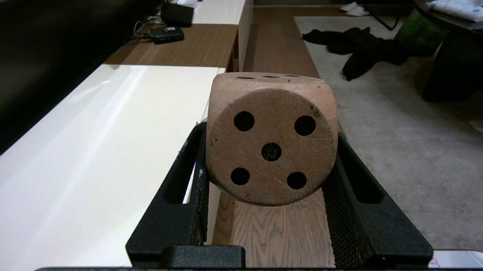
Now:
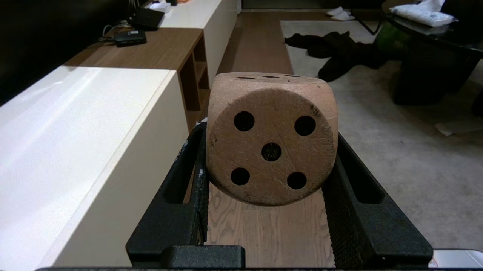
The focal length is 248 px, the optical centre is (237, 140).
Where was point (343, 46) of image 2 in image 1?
[365, 42]
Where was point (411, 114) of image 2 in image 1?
[443, 111]
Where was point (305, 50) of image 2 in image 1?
[324, 46]
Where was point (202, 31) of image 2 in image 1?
[237, 27]
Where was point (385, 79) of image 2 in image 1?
[411, 75]
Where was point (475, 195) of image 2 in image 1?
out of view
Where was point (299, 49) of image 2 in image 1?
[318, 46]
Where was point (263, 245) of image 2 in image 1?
[312, 247]
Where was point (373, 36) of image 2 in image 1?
[392, 32]
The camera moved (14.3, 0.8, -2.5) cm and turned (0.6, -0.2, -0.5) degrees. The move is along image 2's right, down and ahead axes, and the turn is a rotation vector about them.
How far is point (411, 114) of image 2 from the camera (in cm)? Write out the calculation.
Same point in image 1: (443, 111)
Lens distortion: too large to triangulate
Estimated depth: about 117.6 cm
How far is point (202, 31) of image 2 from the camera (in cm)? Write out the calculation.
Same point in image 1: (237, 27)
Lens distortion: small
With the camera's turn undone = (237, 27) rotated by (-0.6, 0.2, 0.5) degrees = (239, 30)
Parallax in x = 239 - 202 = 37 px
Pixels from centre = 239 - 237 = 2 px
Depth = (focal length * move right - pixels from centre * move ahead) / parallax = (248 * 14.3 - 2 * (-2.5)) / 37 = (3546.4 - (-5)) / 37 = 3551.4 / 37 = 96.0 cm
